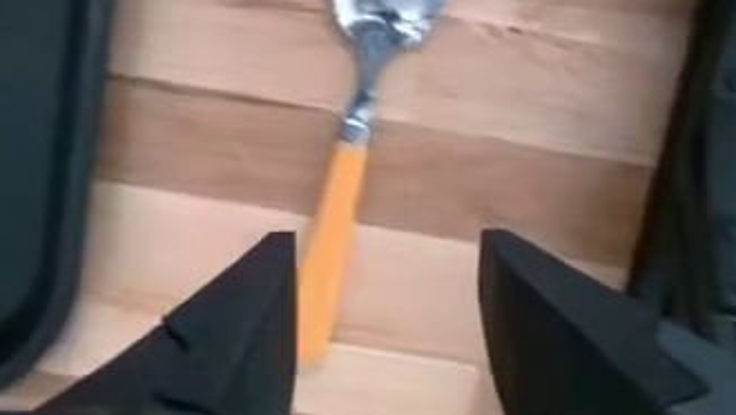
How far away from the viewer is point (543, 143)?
0.954 ft

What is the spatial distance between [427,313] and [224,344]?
0.802ft

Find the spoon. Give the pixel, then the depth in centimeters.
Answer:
(369, 68), 27.6 centimeters

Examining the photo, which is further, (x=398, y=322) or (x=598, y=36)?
(x=398, y=322)

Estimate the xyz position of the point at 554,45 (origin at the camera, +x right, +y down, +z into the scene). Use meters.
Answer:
(0.072, -0.063, 0.280)

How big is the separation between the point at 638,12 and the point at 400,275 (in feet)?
0.457

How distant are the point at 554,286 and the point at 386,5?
0.200 meters

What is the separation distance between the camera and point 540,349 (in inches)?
3.40

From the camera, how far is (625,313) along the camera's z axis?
0.080 metres

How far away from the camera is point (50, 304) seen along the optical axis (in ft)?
0.910

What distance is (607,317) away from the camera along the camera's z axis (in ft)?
0.261

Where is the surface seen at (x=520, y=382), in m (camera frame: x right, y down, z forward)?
(0.019, 0.021, 0.093)

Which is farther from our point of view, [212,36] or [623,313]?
[212,36]

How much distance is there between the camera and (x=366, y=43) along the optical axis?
27.3 cm

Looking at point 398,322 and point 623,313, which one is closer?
point 623,313

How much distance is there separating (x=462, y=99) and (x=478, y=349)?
0.349 feet

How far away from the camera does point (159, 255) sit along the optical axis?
29.5 centimetres

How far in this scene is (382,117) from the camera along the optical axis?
28.4cm
